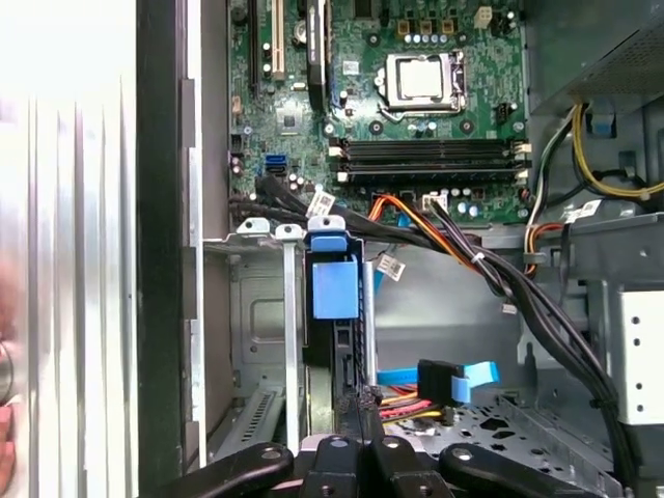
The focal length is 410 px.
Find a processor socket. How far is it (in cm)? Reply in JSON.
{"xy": [416, 83], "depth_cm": 33.4}
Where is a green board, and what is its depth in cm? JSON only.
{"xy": [261, 116], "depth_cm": 33.6}
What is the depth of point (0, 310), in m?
0.345
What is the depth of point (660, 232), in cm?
20.6
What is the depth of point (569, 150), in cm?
34.4
